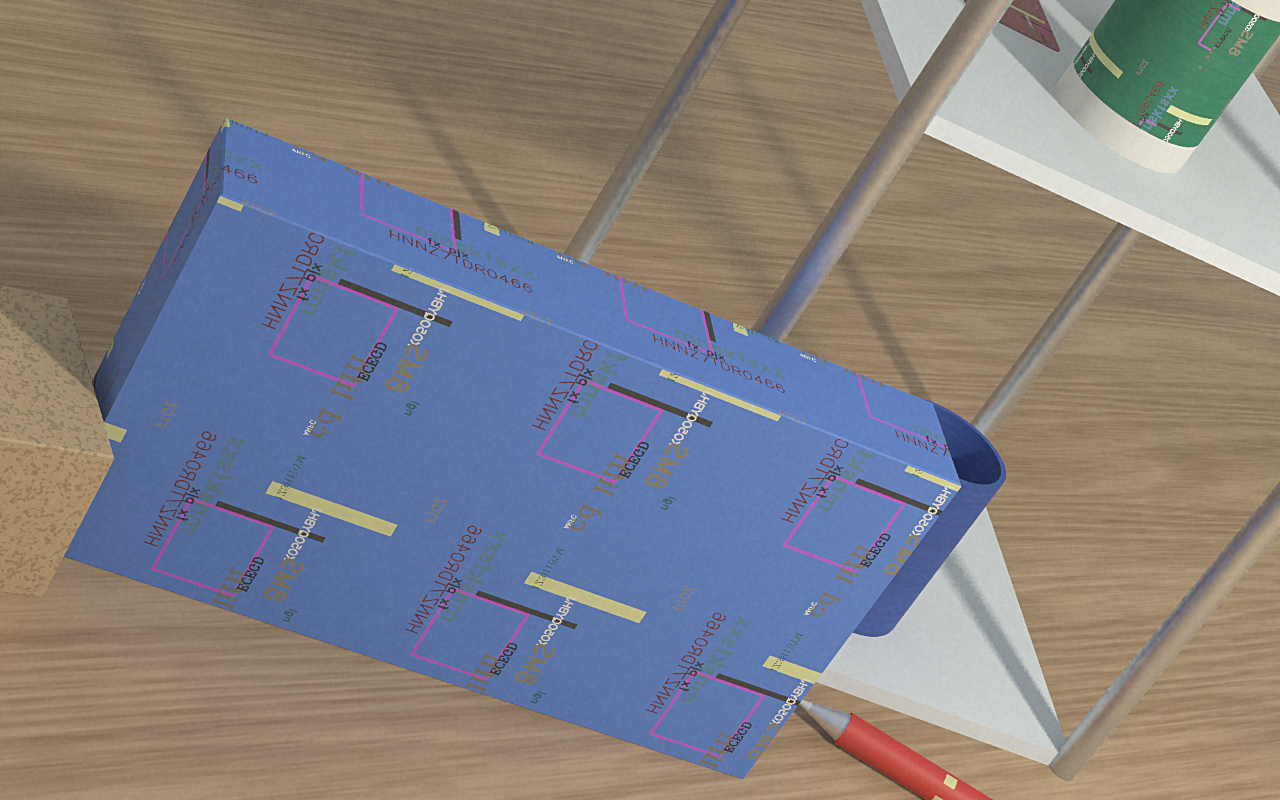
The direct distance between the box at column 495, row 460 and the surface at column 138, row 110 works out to 42 cm.
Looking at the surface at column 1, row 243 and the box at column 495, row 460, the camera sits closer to the box at column 495, row 460.
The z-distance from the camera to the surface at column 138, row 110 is 131 cm.
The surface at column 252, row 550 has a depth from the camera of 101 cm.
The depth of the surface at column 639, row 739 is 110 cm.
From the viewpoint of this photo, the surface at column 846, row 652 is 123 cm away.
